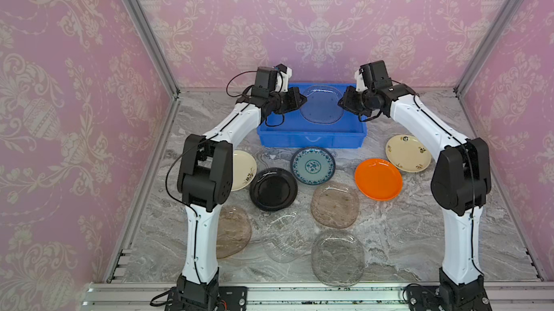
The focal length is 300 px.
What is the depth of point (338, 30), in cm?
105.4
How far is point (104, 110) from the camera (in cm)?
84.8
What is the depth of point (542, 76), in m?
0.862
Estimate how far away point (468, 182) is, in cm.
56.2
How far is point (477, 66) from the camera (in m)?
1.145
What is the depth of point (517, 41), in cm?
95.7
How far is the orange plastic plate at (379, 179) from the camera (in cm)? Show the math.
Edges: (379, 157), (379, 201)
True size ≈ 13.5 cm
Apparent size = 201 − 157 = 44 px
Depth = focal length × true size / apparent size = 300 × 13.5 / 44 = 92.0 cm
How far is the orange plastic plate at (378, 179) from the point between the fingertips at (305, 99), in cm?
34.9
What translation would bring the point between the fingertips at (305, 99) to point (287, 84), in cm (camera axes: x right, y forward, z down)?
-5.5, -7.9, -4.2
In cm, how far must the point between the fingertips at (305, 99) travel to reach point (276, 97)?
15.3
